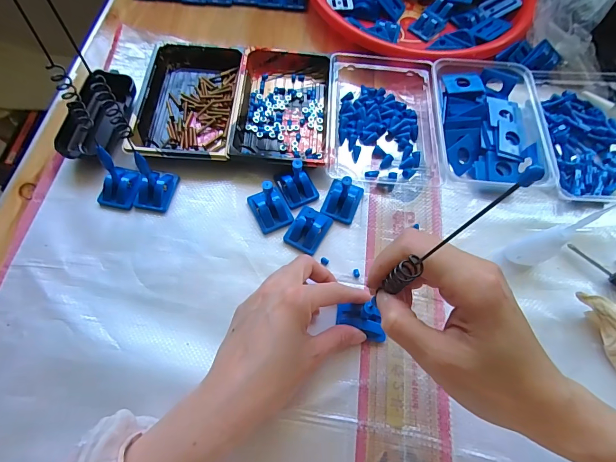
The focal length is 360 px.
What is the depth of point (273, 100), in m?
0.40
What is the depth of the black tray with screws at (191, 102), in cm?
40.7
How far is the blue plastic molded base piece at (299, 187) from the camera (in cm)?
35.7
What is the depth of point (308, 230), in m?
0.34
